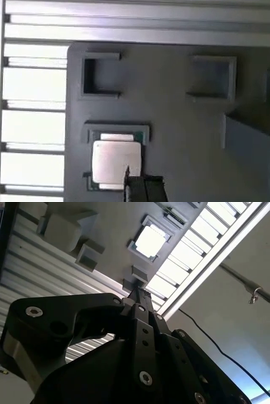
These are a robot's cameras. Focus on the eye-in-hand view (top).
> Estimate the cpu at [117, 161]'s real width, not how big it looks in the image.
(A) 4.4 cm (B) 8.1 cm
A
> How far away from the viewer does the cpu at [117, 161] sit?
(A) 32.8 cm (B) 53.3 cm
A
